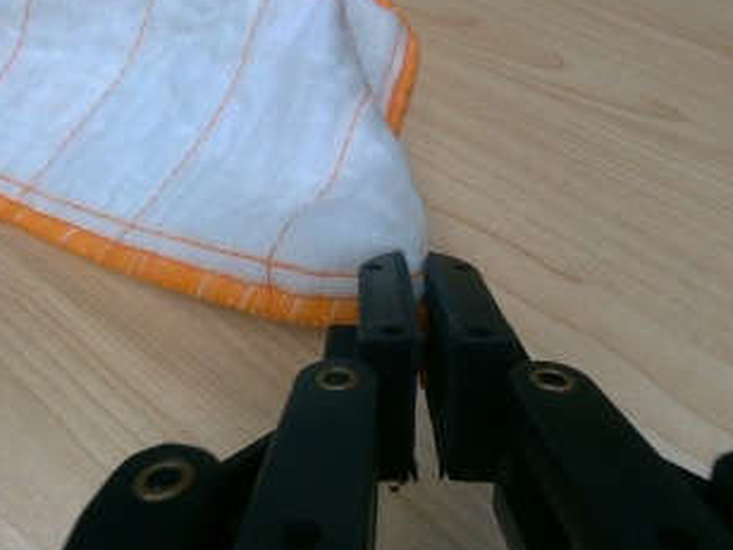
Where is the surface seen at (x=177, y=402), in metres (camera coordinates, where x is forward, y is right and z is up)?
(0.130, -0.048, -0.032)

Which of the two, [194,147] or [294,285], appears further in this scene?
[194,147]

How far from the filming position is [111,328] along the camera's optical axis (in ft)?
0.458

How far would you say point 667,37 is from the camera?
0.742 feet

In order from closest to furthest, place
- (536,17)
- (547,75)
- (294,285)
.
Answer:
1. (294,285)
2. (547,75)
3. (536,17)

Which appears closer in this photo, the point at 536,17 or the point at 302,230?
the point at 302,230

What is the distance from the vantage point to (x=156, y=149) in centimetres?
16.6

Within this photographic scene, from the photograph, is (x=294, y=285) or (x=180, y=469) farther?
(x=294, y=285)

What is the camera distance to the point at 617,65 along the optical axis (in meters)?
0.213

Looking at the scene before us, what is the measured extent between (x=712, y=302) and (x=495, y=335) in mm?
115

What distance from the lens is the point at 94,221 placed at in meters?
0.145

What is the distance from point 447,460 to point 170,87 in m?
0.161

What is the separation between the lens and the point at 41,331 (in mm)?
138

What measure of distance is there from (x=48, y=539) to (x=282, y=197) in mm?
101

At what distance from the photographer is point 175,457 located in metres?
0.060

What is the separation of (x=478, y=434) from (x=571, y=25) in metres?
0.213

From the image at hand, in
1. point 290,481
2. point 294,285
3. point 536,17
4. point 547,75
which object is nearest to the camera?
point 290,481

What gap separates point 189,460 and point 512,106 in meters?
0.177

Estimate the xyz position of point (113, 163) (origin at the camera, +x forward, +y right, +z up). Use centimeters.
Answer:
(16.2, -8.0, 3.5)

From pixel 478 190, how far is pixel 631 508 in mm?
133

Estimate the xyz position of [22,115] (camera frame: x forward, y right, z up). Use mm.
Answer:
(172, -116, 54)

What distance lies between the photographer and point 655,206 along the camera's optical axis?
174 millimetres

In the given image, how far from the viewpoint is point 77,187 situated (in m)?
0.154
